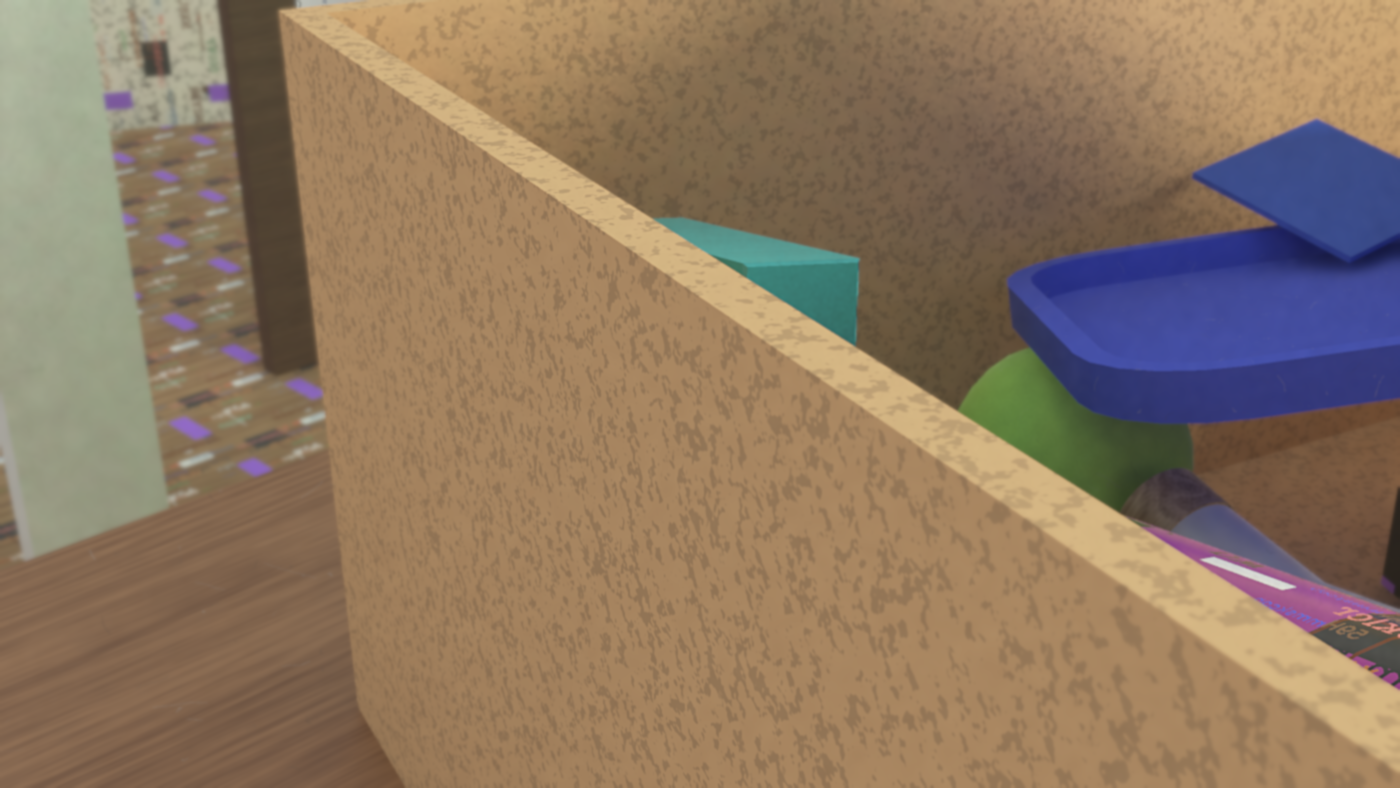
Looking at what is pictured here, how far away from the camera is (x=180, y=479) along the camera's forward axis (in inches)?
81.91

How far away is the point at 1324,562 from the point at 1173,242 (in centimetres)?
13.4

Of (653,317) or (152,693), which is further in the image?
(152,693)

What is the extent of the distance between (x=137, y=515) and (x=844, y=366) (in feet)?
5.712

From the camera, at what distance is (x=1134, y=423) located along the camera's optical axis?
0.494 m

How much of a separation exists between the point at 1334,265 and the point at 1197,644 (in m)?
0.415

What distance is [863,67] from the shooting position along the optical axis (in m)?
0.532

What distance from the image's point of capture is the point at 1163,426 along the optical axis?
0.499m

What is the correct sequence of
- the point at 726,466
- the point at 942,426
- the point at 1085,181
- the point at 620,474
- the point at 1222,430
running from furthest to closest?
1. the point at 1222,430
2. the point at 1085,181
3. the point at 620,474
4. the point at 726,466
5. the point at 942,426

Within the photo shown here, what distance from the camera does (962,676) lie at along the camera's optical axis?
0.696ft

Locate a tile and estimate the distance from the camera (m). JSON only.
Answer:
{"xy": [1316, 187], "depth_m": 0.567}

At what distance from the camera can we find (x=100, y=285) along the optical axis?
1.743 meters

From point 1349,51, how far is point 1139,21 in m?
0.104

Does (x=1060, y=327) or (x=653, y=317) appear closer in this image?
(x=653, y=317)

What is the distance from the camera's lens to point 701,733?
292mm

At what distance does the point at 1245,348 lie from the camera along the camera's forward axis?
0.469 metres

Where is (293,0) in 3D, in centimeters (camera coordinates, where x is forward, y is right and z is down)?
(220.7, -52.3, -50.7)

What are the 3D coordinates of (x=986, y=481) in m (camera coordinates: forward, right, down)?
(0.201, 0.034, 0.010)
